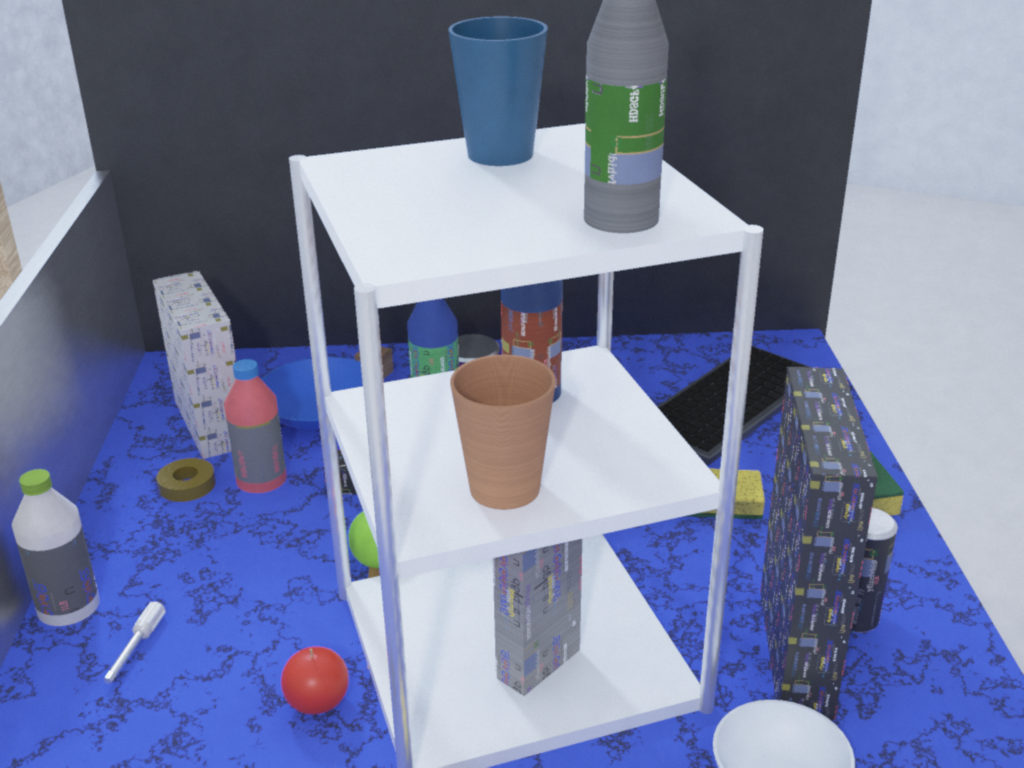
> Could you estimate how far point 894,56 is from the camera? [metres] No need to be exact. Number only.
4.1
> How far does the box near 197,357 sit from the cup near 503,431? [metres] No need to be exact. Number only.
0.7
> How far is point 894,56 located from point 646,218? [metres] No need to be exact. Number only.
3.5
